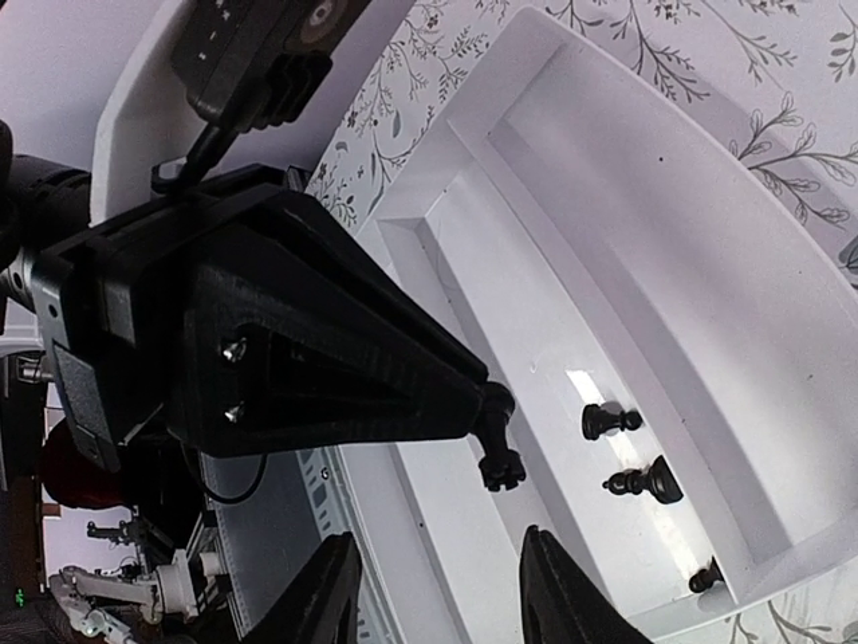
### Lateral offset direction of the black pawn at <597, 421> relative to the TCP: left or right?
right

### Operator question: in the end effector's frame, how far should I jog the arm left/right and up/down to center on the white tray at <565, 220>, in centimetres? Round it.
6 centimetres to the right; 4 centimetres up

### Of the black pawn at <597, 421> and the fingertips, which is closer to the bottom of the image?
the fingertips

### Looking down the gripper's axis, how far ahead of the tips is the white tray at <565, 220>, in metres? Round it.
0.15 metres

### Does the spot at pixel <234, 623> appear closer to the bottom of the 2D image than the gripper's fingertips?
yes

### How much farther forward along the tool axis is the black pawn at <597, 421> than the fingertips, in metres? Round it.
0.08 metres

